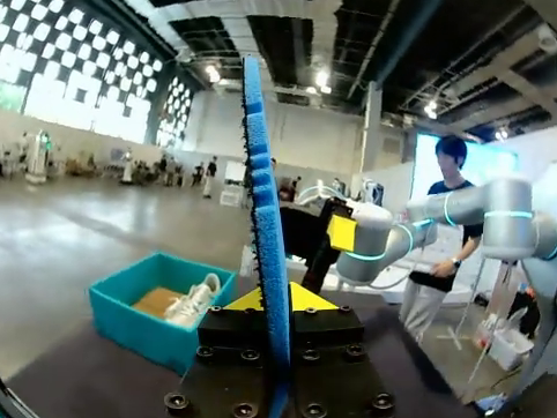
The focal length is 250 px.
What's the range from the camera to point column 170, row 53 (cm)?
725.7
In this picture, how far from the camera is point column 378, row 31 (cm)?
455.1
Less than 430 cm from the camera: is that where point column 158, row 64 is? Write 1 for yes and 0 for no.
0
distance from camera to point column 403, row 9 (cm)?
341.8
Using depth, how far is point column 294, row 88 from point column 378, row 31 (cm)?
394.1
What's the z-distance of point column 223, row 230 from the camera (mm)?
4934
